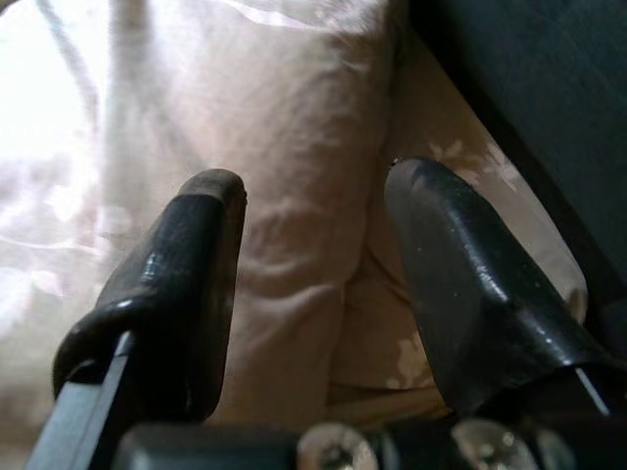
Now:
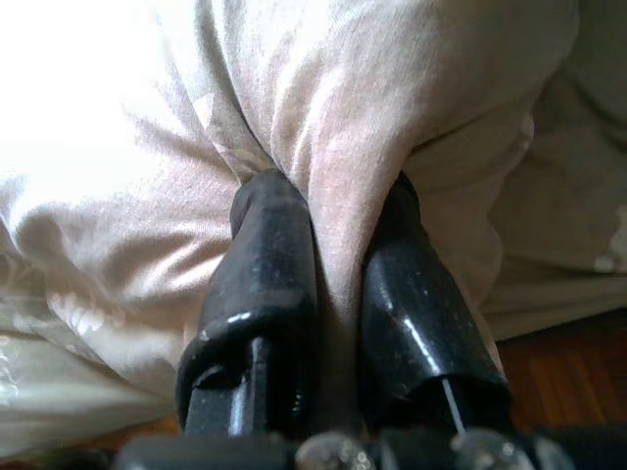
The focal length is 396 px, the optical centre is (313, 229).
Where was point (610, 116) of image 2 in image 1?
[390, 273]
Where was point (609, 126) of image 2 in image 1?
[390, 281]
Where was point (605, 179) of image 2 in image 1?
[390, 318]
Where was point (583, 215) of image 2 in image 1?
[377, 345]
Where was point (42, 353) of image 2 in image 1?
out of view
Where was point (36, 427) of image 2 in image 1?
out of view
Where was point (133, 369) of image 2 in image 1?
out of view
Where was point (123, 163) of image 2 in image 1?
out of view
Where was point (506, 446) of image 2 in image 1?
on the gripper
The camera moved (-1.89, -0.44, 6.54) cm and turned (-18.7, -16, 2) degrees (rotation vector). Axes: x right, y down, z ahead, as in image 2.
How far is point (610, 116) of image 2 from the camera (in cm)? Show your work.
Same point in image 1: (390, 273)
Lens distortion: small
Without the rotation = (390, 273) rotated by (18.7, 16, -2) degrees = (518, 134)
Parallax in x = 518 − 610 = -92 px
Pixels from centre = 518 − 313 = 205 px
Depth = (focal length × move right − pixels from centre × move ahead) ÷ parallax = (396 × (-1.89) − 205 × 6.54) ÷ (-92) = (-748.44 − 1340.7) ÷ (-92) = -2089.14 ÷ (-92) = 22.7 cm
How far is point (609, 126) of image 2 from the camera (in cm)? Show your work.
Same point in image 1: (390, 281)
Lens distortion: small
Without the rotation = (390, 281) rotated by (18.7, 16, -2) degrees = (517, 143)
Parallax in x = 517 − 609 = -92 px
Pixels from centre = 517 − 313 = 204 px
Depth = (focal length × move right − pixels from centre × move ahead) ÷ parallax = (396 × (-1.89) − 204 × 6.54) ÷ (-92) = (-748.44 − 1334.16) ÷ (-92) = -2082.6 ÷ (-92) = 22.6 cm
